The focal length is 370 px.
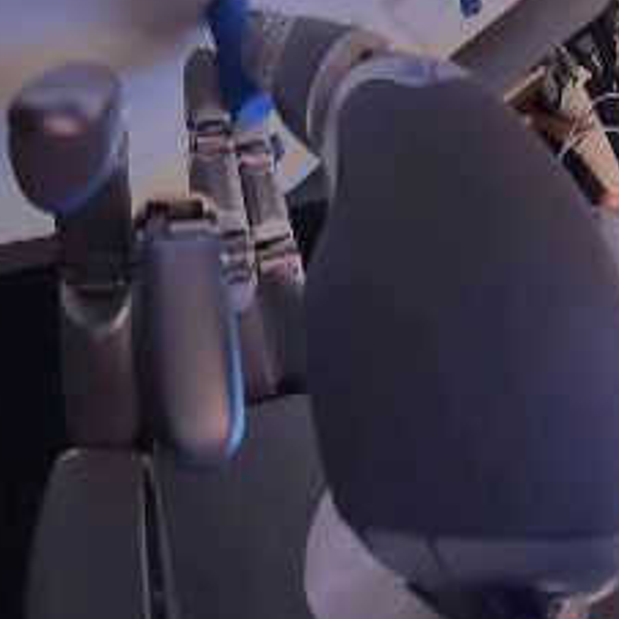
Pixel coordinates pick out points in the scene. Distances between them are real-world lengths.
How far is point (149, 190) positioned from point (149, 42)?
126 mm

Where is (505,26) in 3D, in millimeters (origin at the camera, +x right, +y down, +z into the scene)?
(200, -219, 288)

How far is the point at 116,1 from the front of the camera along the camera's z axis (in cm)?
9.5

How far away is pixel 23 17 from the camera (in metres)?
0.08

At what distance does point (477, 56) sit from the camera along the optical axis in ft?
1.08

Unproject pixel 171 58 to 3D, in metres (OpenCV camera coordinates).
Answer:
(-0.062, -0.082, 0.136)

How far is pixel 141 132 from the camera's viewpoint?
0.568 ft

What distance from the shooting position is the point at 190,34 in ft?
0.42

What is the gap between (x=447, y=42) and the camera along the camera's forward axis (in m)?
0.26

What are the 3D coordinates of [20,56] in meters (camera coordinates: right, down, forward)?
(-0.102, -0.060, 0.092)

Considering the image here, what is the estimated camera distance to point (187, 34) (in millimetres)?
127

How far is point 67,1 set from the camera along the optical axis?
85 millimetres

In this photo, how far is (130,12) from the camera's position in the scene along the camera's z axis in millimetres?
103
